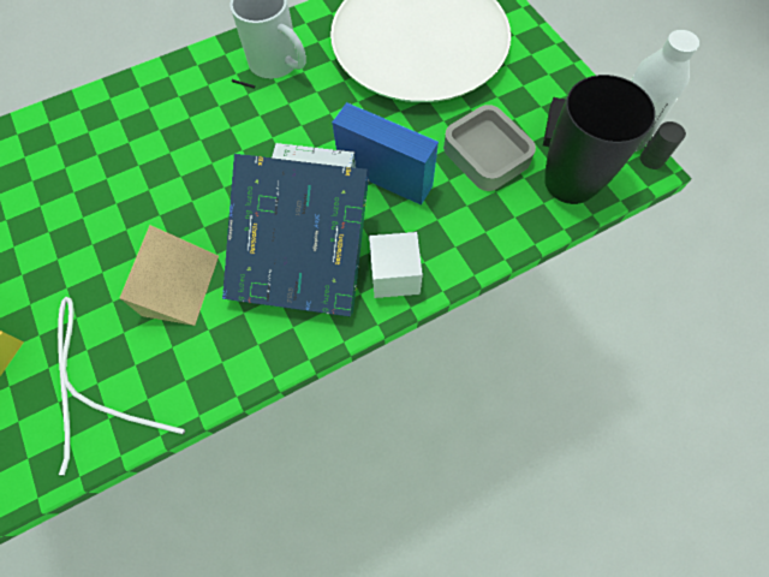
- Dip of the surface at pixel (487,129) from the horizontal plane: 1°
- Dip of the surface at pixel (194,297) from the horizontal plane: 41°
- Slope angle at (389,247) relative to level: 0°
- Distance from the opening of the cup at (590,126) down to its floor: 0.118 m
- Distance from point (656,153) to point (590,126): 0.089 m
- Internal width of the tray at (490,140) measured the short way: 0.066 m
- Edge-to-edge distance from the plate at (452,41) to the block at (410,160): 0.075 m
